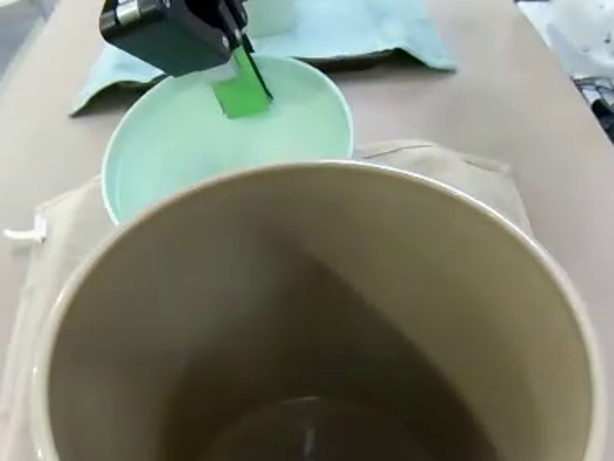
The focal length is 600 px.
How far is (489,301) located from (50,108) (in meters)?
0.576

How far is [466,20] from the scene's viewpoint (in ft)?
2.072

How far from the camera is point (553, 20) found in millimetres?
849

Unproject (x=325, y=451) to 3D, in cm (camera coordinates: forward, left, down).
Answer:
(16.1, -0.6, 6.2)

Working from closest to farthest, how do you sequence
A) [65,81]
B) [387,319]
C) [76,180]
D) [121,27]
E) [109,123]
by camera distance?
1. [387,319]
2. [121,27]
3. [76,180]
4. [109,123]
5. [65,81]

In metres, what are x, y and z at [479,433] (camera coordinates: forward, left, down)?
(0.124, -0.039, 0.044)

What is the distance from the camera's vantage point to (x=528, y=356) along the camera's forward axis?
10.6 cm

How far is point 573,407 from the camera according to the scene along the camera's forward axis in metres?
0.089

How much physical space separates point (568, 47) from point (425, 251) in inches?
33.42

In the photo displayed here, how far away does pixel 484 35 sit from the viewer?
0.606m

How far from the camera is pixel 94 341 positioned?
0.339 feet

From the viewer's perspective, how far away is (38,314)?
0.394m

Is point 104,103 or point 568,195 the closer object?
point 568,195

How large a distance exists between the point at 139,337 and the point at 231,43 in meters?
0.171

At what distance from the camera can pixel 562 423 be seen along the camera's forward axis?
0.301ft

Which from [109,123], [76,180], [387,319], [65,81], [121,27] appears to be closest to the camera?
[387,319]

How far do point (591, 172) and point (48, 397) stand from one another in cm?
46.1

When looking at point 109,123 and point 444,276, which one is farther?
point 109,123

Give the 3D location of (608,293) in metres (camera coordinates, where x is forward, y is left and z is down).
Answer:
(0.370, -0.204, 0.038)

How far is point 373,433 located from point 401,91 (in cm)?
43.0

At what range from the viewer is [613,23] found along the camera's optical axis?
766 mm

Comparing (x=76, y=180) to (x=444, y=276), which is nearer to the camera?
(x=444, y=276)

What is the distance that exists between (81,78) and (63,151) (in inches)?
5.19
